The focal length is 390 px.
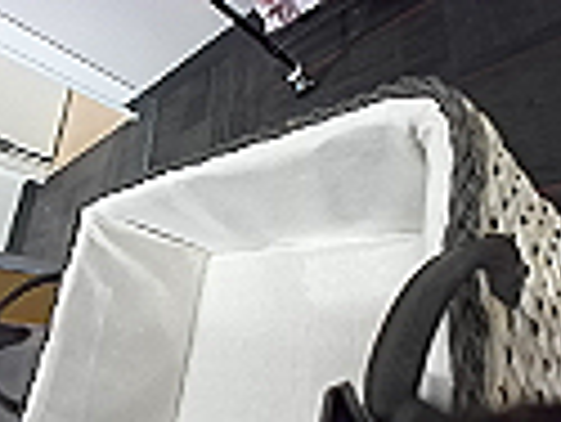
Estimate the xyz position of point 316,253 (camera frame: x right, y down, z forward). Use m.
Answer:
(0.032, 0.037, 0.341)

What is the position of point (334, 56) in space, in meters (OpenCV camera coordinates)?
(0.179, -0.509, 1.285)

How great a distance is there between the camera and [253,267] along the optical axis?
38.7 centimetres

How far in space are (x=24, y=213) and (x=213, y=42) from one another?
224.4 cm

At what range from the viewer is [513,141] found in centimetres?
81.7

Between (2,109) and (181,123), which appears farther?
(2,109)

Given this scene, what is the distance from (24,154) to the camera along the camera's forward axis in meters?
2.999

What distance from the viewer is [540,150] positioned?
2.549 ft

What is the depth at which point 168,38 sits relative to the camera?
1.708 m

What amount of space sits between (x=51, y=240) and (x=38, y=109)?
1159 mm

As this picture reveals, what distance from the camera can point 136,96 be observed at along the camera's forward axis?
6.735 feet

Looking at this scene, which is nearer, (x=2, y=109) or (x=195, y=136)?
(x=195, y=136)

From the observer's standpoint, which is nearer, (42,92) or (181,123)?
(181,123)

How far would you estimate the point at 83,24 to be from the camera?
1.653m

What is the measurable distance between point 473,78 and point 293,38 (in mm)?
748

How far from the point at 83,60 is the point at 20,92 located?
62.31 inches

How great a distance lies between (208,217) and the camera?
359 millimetres
